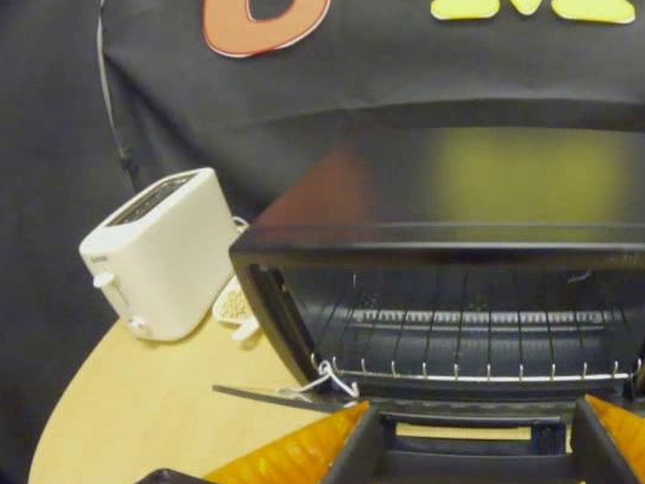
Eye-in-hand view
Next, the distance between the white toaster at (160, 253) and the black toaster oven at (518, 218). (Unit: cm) around 37.6 centimetres
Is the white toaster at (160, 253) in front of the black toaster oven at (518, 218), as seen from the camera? no
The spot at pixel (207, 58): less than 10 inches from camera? no
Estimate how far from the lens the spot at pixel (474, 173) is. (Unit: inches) around 9.4 inches
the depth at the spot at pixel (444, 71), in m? around 0.575 metres
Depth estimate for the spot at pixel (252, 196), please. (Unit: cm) around 79.4 centimetres
